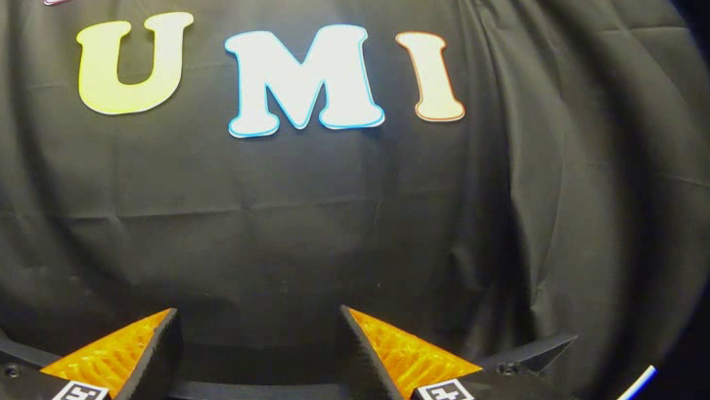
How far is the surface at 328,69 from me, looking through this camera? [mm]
Approx. 671 millimeters
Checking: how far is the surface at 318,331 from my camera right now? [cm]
Approx. 72.0 centimeters
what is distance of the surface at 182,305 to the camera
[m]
Approx. 0.619 meters
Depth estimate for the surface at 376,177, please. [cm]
Approx. 73.4 centimeters
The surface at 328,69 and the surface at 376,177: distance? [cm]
Approx. 30.0 centimeters
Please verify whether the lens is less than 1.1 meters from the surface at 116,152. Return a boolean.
True
